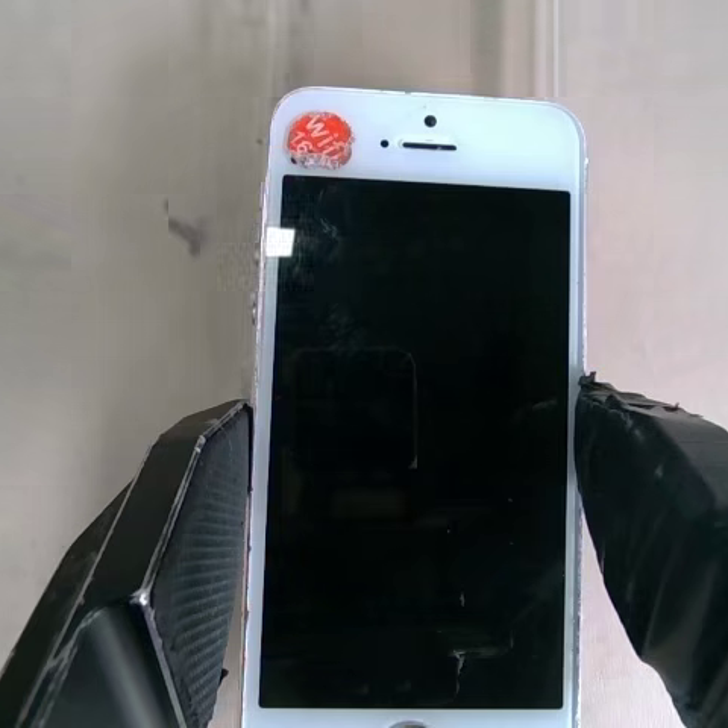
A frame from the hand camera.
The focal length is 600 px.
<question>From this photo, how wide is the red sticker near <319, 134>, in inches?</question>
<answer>0.5 in</answer>
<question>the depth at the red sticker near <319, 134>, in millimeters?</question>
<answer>102 mm</answer>
